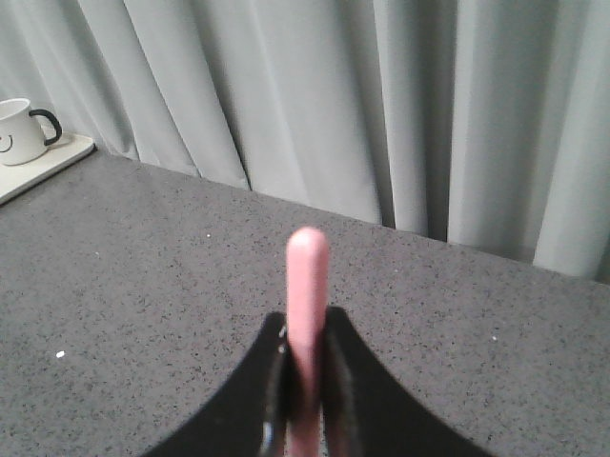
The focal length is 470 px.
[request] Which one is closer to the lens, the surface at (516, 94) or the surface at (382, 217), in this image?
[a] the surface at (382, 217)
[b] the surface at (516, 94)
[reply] b
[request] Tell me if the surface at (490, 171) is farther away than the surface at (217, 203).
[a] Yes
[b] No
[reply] b
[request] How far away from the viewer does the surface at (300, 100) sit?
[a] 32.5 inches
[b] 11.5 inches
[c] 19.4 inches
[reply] c
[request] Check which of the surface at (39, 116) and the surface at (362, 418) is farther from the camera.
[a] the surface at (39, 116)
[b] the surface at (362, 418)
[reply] a
